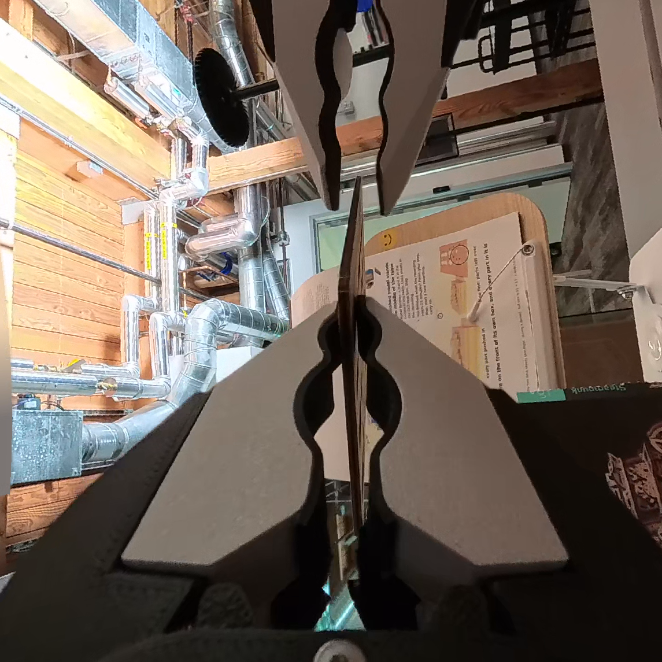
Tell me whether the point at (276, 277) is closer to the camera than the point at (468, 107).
no
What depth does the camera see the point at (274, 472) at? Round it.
approx. 8 cm
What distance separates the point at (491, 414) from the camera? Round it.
approx. 9 cm
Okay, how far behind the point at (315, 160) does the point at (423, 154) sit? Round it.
approx. 239 cm
